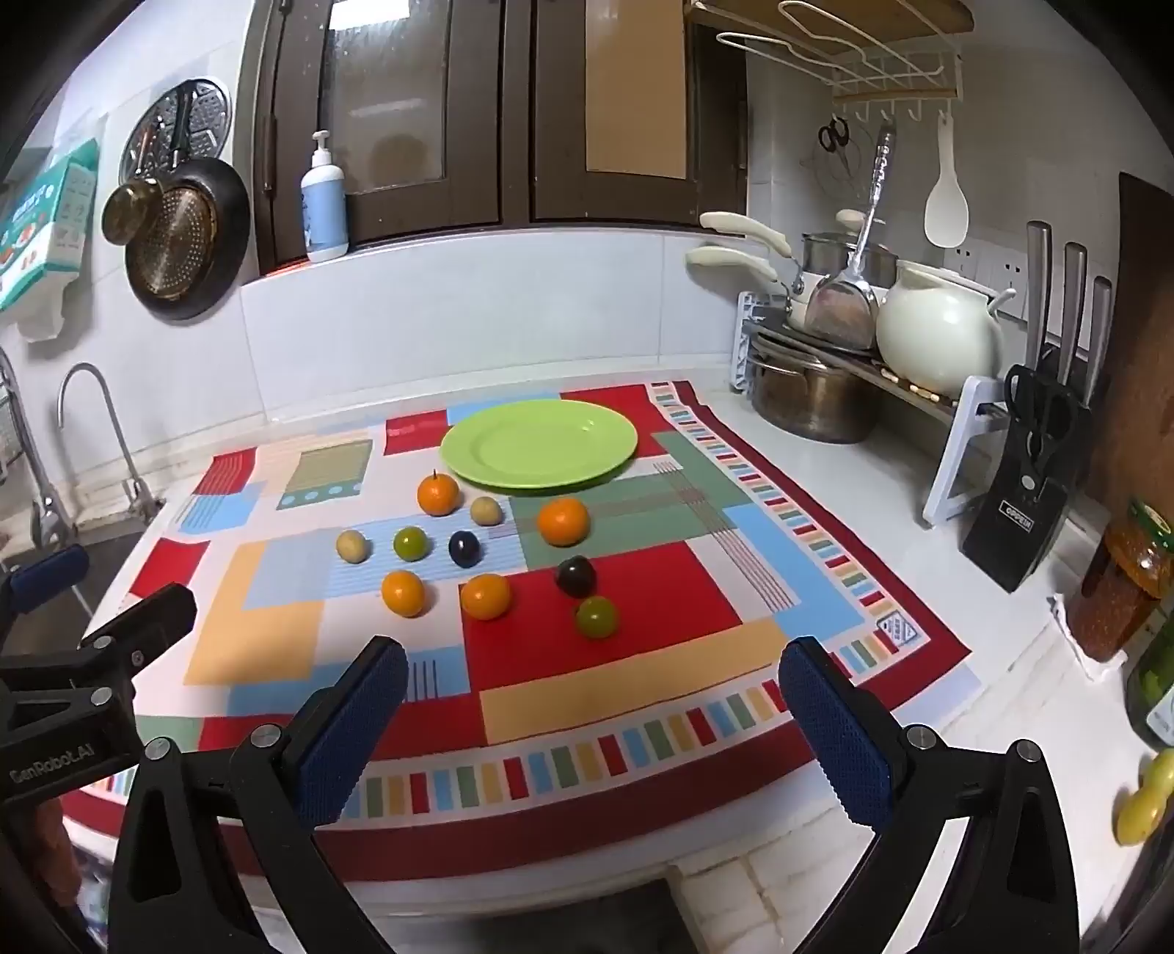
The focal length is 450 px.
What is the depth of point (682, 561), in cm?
35.3
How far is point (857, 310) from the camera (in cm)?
43.3
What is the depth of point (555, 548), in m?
0.366
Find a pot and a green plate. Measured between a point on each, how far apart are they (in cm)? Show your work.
Pot: pixel (808, 398), depth ≈ 52.2 cm
Green plate: pixel (527, 445), depth ≈ 50.8 cm
Gap in the image plane ≈ 35.7 cm
Depth gap = 52.2 - 50.8 = 1.4 cm
Total distance = √(gap in the image plane² + depth gap²) = √(35.7² + 1.4²) = 35.7 cm
